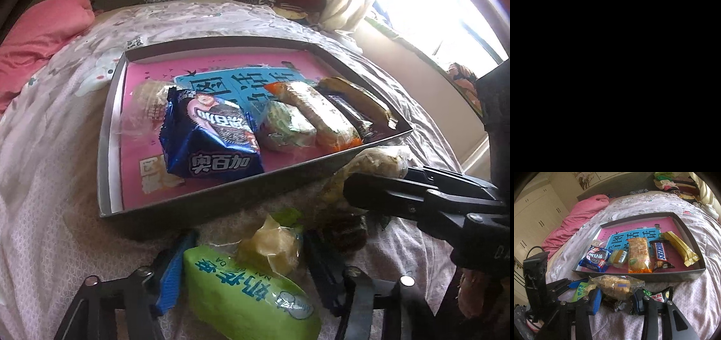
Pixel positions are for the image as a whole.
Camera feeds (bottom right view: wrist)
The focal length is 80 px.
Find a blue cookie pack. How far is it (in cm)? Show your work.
Location: (596, 260)
Opposite edges: (591, 270), (598, 247)
Size in the image = √((598 - 591)² + (270 - 247)²) = 24 px
Real size ≈ 5.7 cm
Depth = focal length · real size / size in the image = 80 · 5.7 / 24 = 19.0 cm
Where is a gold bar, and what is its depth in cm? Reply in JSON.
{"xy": [680, 248], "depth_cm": 10.3}
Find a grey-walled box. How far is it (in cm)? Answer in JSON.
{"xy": [656, 276], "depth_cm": 10.5}
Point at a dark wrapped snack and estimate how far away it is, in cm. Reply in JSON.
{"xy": [614, 303], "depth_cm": 11.8}
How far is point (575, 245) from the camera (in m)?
0.37
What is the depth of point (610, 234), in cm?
28.0
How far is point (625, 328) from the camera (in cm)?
9.6
